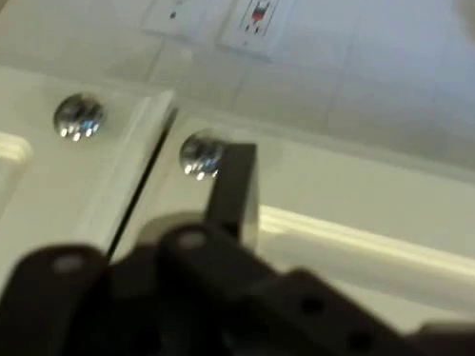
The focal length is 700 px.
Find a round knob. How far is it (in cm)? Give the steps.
Location: (82, 111)
Edge pixels: (68, 138), (90, 95)
Size in pixels = √((90 - 68)² + (138 - 95)²) = 48 px
Physical size ≈ 2.8 cm
Depth = focal length × physical size / size in pixels = 700 × 2.8 / 48 = 40.8 cm
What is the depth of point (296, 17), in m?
0.892
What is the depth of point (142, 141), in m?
0.421
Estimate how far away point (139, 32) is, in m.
0.883
